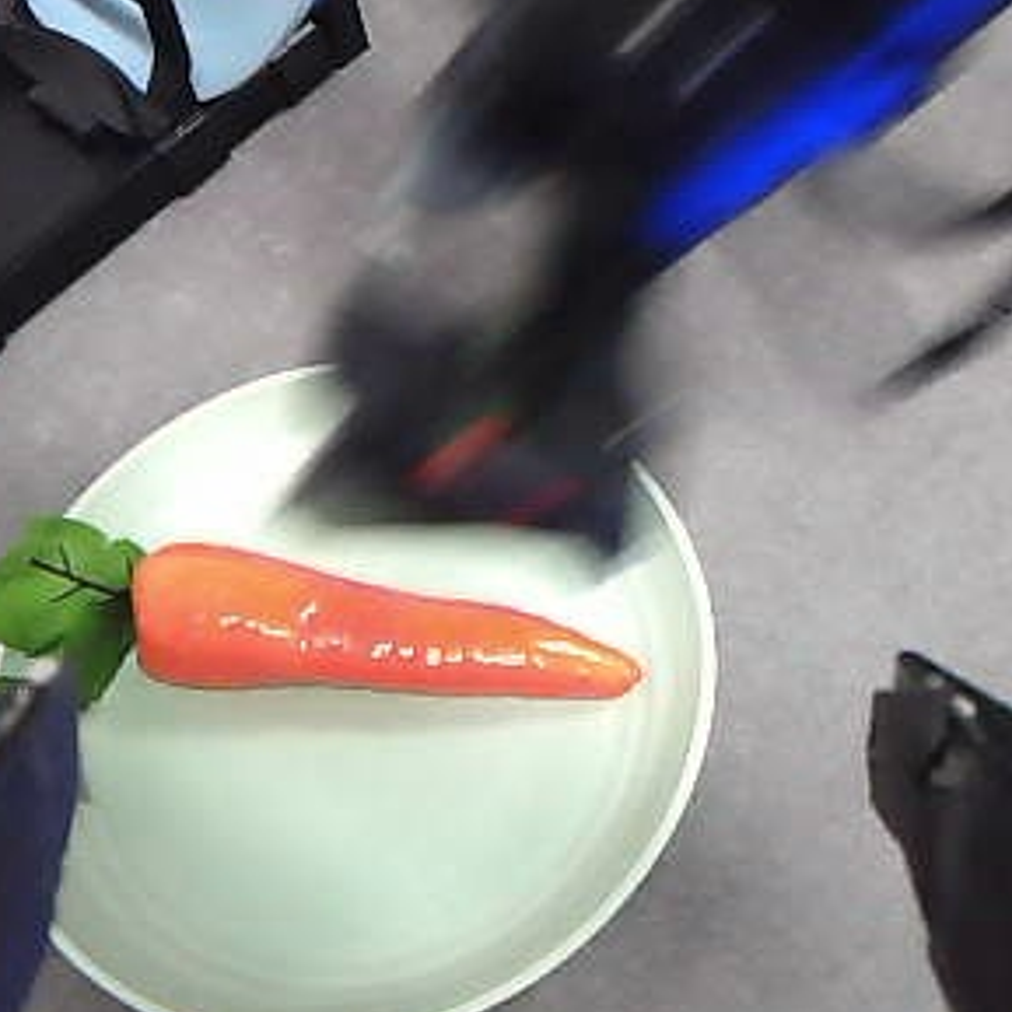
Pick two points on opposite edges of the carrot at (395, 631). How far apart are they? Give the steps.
Actual size ≈ 13.0 cm
Edges: (138, 610), (613, 649)
Size in pixels = √((613 - 138)² + (649 - 610)²) = 477 px
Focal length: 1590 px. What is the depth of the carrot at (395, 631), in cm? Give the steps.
Distance = focal length × actual size / size in pixels = 1590 × 13.0 / 477 = 43.3 cm
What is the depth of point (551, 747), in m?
0.427
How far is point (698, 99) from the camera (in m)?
0.260
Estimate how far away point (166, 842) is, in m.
0.430
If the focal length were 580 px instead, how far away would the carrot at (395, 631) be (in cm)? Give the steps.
Distance = focal length × actual size / size in pixels = 580 × 13.0 / 477 = 15.8 cm
